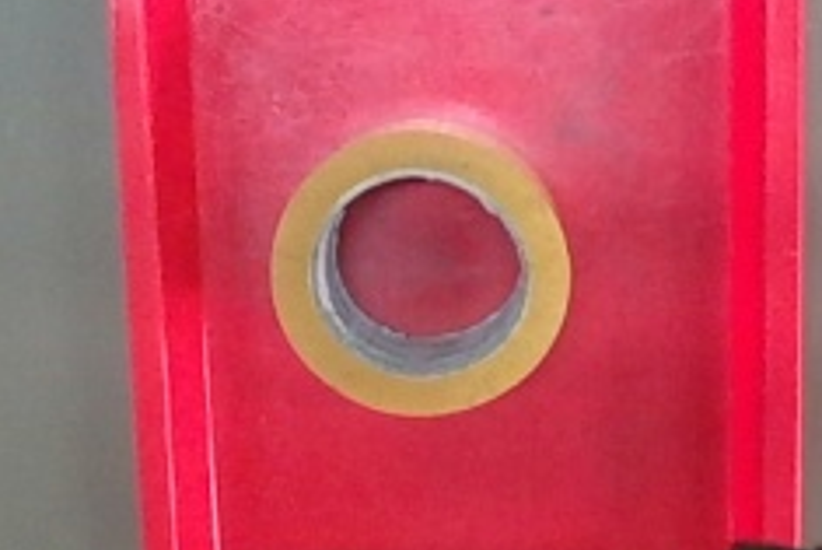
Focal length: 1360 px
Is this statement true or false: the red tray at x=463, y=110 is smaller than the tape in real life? False.
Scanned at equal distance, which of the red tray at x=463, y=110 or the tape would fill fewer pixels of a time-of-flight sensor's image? The tape.
